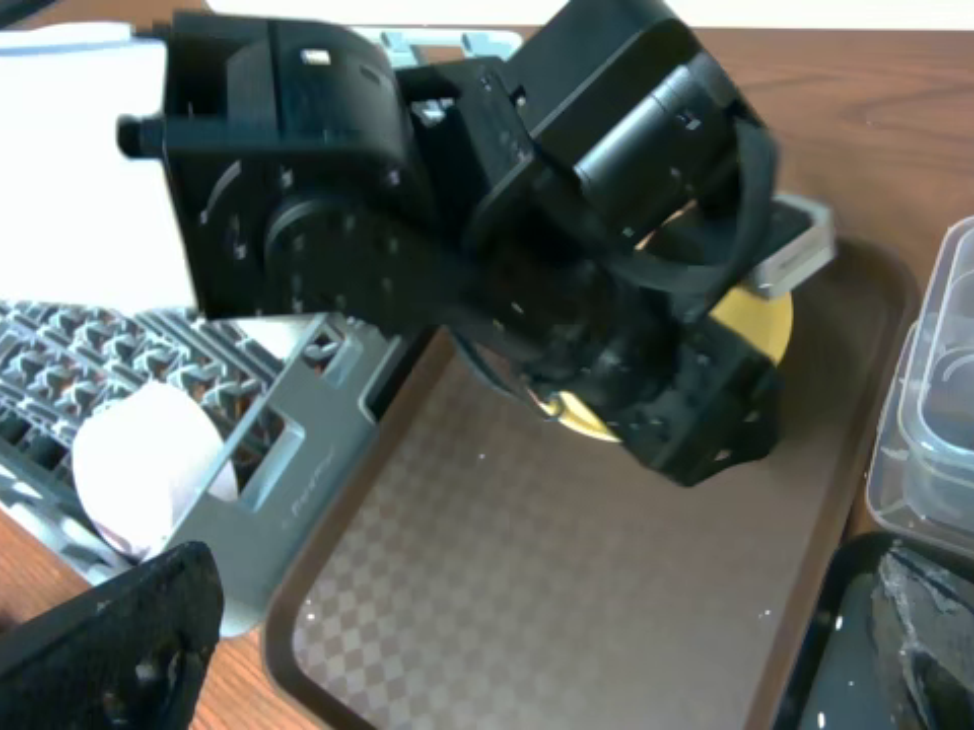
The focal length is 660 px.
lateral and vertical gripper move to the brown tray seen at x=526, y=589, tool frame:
left by 1 centimetre, down by 21 centimetres
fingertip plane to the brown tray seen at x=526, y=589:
23 centimetres
